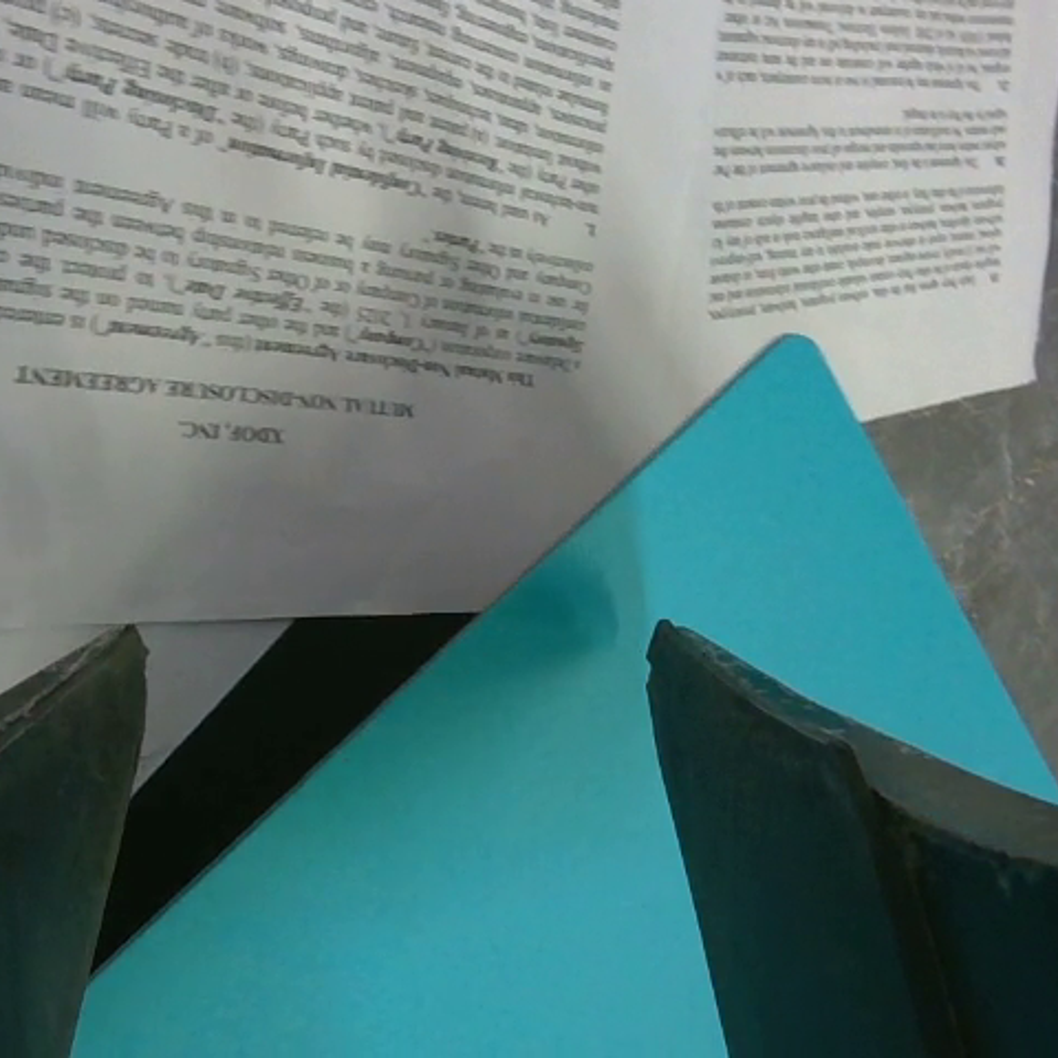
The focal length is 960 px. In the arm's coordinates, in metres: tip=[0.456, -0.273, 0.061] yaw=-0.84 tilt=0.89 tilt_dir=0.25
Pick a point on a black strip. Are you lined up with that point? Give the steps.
Black strip: pixel (276, 706)
Where the gripper would land if lowered straight down: (283, 601)
Offset right in the image ≈ 0.000 m
Offset up in the image ≈ -0.021 m
Image right, in the arm's axes = (cos(yaw), sin(yaw)) = (cos(-0.84), sin(-0.84)) = (0.667, -0.745)
Image up, in the arm's axes = (-sin(yaw), cos(yaw)) = (0.745, 0.667)
Move = offset right · image right + offset up · image up = 0.000 · (0.667, -0.745) + (-0.021) · (0.745, 0.667) = (-0.016, -0.014) m
Target = tip + move = (0.456, -0.273) + (-0.016, -0.014) = (0.440, -0.287) m
Length of the move = √((-0.016)² + (-0.014)²) = 0.021 m
Lined up (within 0.02 m)? 0.021 ≥ 0.02, so no
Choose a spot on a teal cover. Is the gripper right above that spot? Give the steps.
Teal cover: pixel (541, 816)
Where the gripper would land if lowered straight down: (283, 601)
Offset right in the image ≈ 0.027 m
Offset up in the image ≈ -0.033 m
Image right, in the arm's axes = (cos(yaw), sin(yaw)) = (cos(-0.84), sin(-0.84)) = (0.667, -0.745)
Image up, in the arm's axes = (-sin(yaw), cos(yaw)) = (0.745, 0.667)
Move = offset right · image right + offset up · image up = 0.027 · (0.667, -0.745) + (-0.033) · (0.745, 0.667) = (-0.007, -0.042) m
Target = tip + move = (0.456, -0.273) + (-0.007, -0.042) = (0.449, -0.315) m
Length of the move = √((-0.007)² + (-0.042)²) = 0.043 m
Lined up (within 0.02 m)? 0.043 ≥ 0.02, so no
